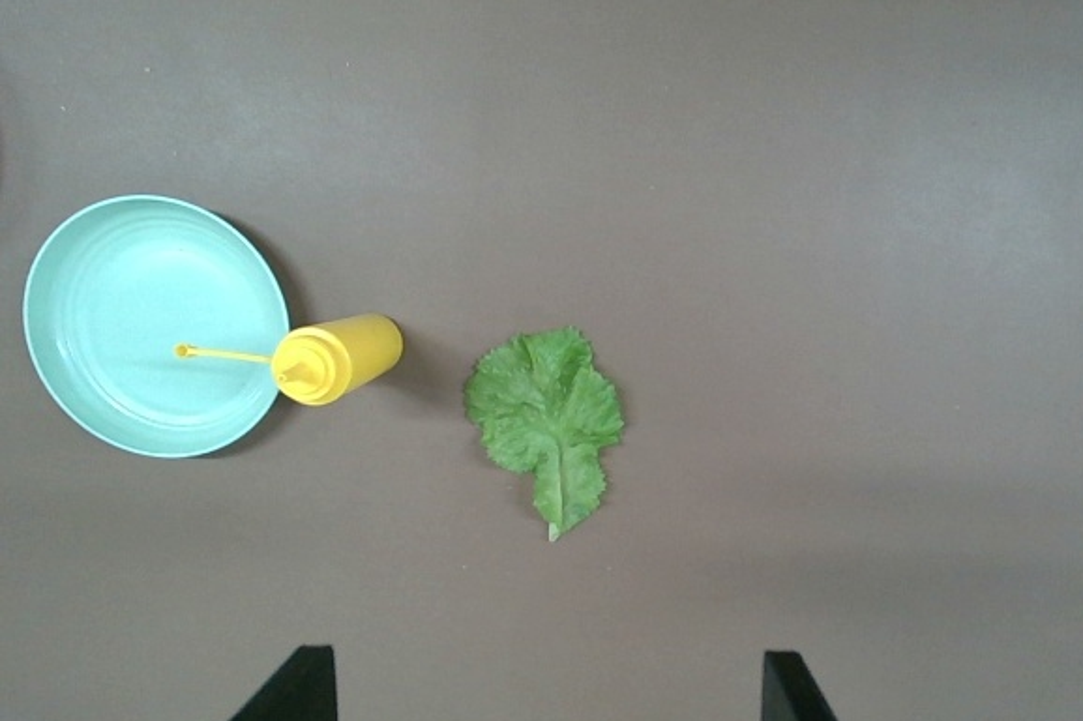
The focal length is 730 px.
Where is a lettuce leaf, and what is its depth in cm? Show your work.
Location: (548, 418)
Endpoints: (506, 343), (598, 502)
Span in pixels = sqrt((598 - 506)^2 + (502 - 343)^2) = 184 px
True span: about 14.8 cm
Distance = focal length * true span / span in pixels = 730 * 14.8 / 184 = 58.7 cm
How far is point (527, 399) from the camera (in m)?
0.573
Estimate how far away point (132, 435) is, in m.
0.565
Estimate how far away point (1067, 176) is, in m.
0.557
